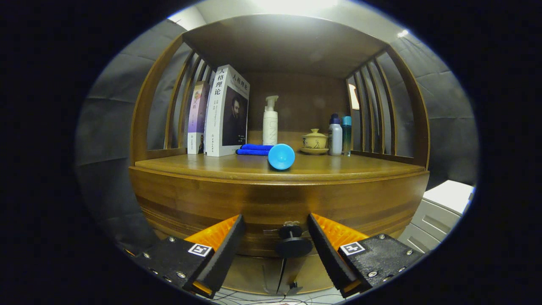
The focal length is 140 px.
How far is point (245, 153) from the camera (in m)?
0.336
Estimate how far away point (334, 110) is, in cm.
47.5
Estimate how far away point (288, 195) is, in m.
0.141
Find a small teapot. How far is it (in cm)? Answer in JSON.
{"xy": [315, 140], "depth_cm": 36.7}
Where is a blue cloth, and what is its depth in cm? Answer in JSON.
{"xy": [249, 146], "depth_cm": 35.0}
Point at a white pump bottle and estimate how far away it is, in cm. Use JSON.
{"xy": [269, 131], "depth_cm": 38.3}
